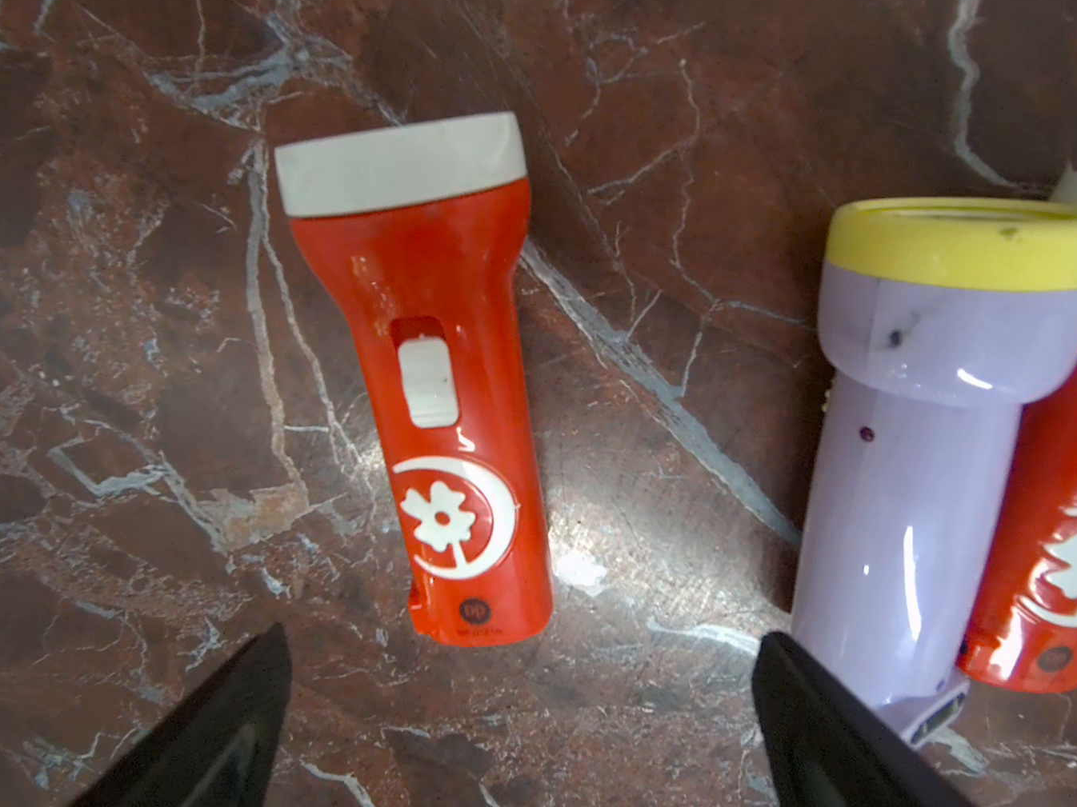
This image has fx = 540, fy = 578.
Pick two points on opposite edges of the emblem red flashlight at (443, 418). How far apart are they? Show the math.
Real size ≈ 11.3 cm
Edge pixels: (394, 128), (482, 644)
Size in pixels = √((482 - 394)² + (644 - 128)²) = 523 px
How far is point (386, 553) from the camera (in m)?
0.164
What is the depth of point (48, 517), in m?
0.164
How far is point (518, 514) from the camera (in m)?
0.124
